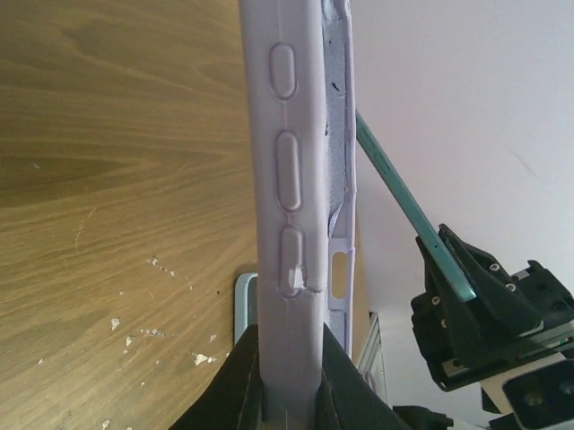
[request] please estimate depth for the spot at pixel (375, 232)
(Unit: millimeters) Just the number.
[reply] 770
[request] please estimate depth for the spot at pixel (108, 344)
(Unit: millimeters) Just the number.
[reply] 190
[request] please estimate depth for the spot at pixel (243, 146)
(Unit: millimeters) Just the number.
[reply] 331
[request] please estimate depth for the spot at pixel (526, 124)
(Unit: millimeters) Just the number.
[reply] 619
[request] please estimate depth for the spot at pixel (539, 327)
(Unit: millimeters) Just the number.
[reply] 203
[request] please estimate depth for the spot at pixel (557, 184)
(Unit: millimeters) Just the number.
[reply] 622
